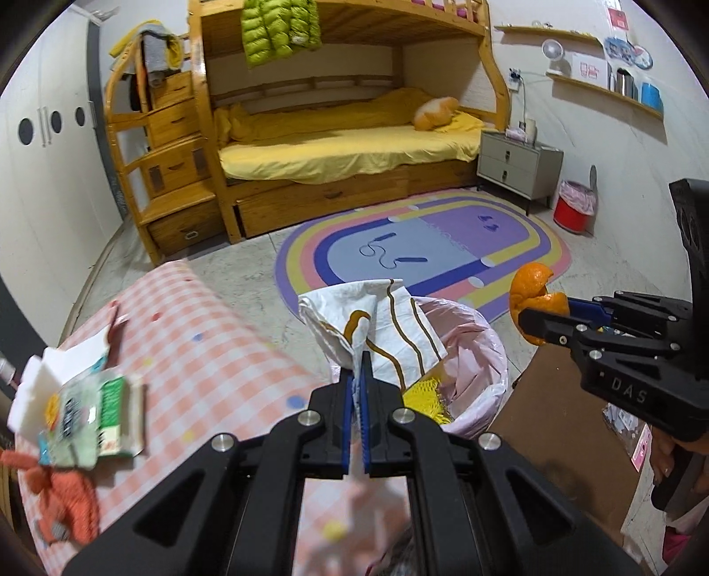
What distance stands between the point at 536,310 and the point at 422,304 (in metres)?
0.344

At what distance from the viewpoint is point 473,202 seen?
144.5 centimetres

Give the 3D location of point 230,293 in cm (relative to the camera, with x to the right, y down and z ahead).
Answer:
(-46.7, -2.1, 96.0)

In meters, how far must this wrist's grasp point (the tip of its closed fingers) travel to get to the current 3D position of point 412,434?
0.064

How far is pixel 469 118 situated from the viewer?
161.1 cm

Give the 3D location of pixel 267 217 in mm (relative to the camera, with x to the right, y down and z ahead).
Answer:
(-413, -395, 1226)

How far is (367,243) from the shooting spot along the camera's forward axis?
115.0cm

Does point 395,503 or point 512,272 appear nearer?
point 395,503

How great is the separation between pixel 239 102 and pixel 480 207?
204.8 centimetres

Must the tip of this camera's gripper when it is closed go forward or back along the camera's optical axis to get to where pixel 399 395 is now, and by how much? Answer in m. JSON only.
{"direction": "back", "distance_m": 0.037}

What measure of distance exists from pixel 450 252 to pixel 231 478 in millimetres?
1133

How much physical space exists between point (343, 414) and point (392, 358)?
0.226 feet

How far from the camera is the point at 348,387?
0.323ft

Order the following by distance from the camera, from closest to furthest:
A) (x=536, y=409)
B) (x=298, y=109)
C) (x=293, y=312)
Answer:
(x=536, y=409), (x=293, y=312), (x=298, y=109)

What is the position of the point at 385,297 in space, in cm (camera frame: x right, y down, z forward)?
(2.1, -0.2, 17.4)

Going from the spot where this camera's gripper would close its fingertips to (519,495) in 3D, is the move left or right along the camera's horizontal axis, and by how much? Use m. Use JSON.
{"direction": "right", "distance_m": 0.043}

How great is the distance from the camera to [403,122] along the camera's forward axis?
202.0 centimetres

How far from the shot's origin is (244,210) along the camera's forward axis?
1154 millimetres

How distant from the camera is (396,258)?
3.459ft

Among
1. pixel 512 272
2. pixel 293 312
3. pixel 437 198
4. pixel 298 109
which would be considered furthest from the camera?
pixel 298 109

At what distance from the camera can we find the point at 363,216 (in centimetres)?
133.4

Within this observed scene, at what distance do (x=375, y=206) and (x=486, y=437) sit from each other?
4.801 ft

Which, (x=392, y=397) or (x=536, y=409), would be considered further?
(x=536, y=409)

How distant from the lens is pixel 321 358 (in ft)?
2.409

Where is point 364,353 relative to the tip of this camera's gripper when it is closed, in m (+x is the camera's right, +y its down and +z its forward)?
(0.006, -0.010, -0.006)

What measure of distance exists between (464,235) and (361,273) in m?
0.553

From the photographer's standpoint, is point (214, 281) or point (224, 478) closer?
point (224, 478)
